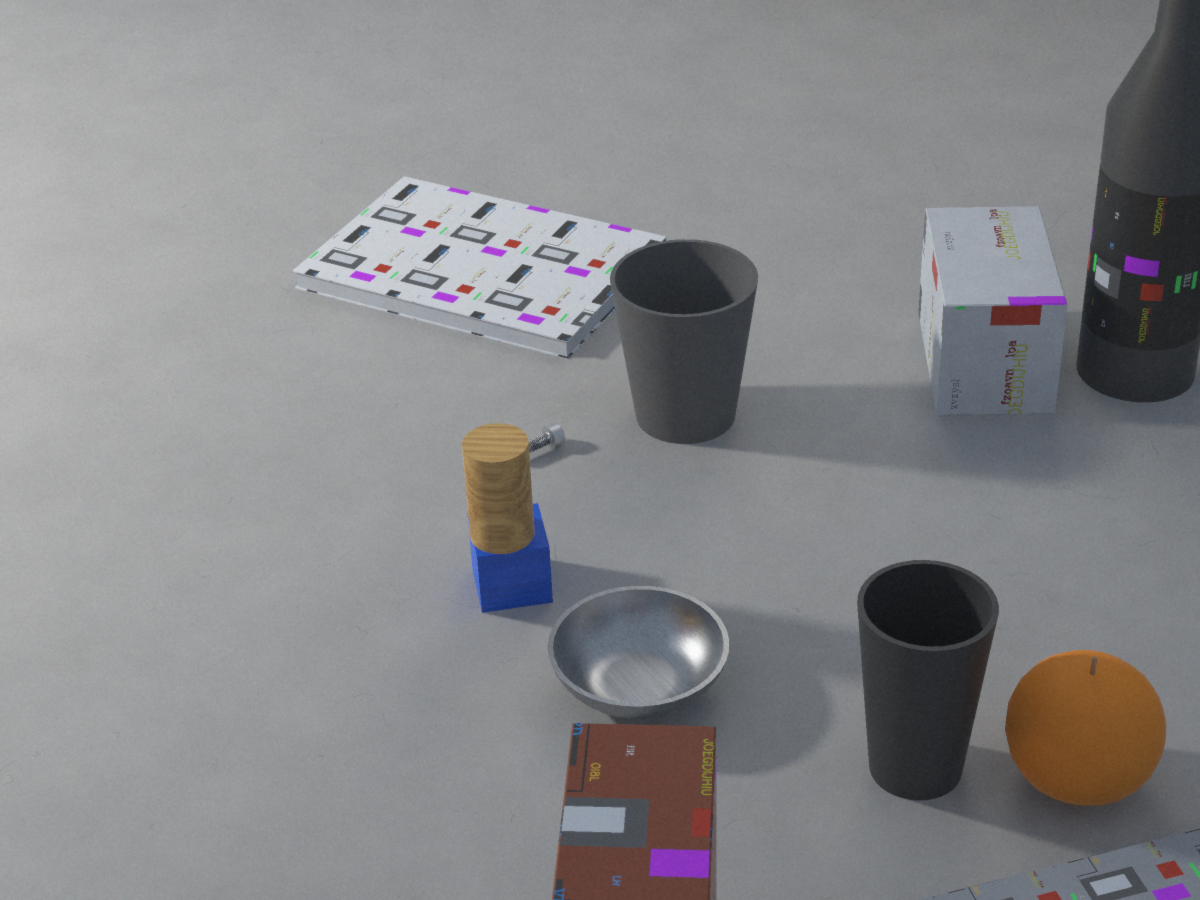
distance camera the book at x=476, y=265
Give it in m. about 1.5 m
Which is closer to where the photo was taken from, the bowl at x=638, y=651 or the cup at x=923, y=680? the cup
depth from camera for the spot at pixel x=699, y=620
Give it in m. about 1.2 m
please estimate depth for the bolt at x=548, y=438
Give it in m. about 1.3 m
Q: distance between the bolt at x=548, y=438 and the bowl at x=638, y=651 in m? about 0.2 m
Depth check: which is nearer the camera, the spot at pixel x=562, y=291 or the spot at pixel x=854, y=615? the spot at pixel x=854, y=615
